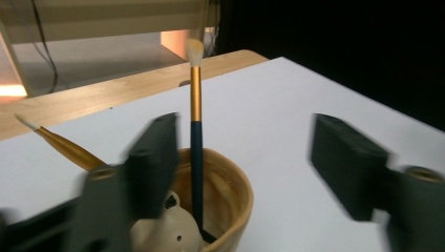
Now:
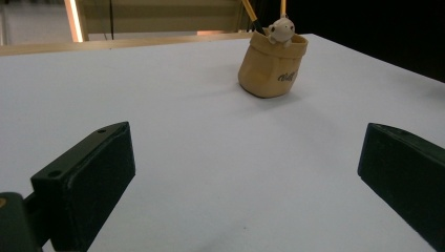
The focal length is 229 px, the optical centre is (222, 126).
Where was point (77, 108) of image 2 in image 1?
out of view
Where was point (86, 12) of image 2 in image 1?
[0, 17]
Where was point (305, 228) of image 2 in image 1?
out of view
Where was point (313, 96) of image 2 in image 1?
out of view
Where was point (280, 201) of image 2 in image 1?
out of view
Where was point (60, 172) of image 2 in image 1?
on the gripper
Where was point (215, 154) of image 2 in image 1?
out of view
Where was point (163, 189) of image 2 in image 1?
out of view
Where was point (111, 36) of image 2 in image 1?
[44, 46]
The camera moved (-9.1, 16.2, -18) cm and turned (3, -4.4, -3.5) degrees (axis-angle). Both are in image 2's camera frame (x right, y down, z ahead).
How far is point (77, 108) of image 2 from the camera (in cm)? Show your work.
Match in image 1: out of view, so can't triangulate
Estimated depth ≈ 23.5 cm
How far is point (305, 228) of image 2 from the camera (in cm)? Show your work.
Match in image 1: out of view, so can't triangulate
Estimated depth ≈ 16.8 cm
